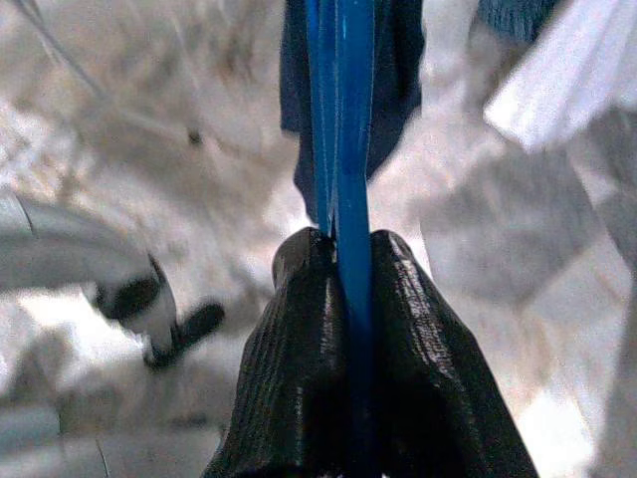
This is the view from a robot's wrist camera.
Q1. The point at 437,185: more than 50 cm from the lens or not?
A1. yes

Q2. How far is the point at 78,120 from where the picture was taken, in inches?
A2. 41.6 in or so.

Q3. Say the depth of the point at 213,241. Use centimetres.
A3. It's roughly 91.0 cm from the lens.

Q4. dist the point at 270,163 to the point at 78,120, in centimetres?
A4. Roughly 54.0 cm.

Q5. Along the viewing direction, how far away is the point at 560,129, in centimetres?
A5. The depth is 92.7 cm.

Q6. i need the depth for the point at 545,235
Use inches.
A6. About 36.3 in from the camera.

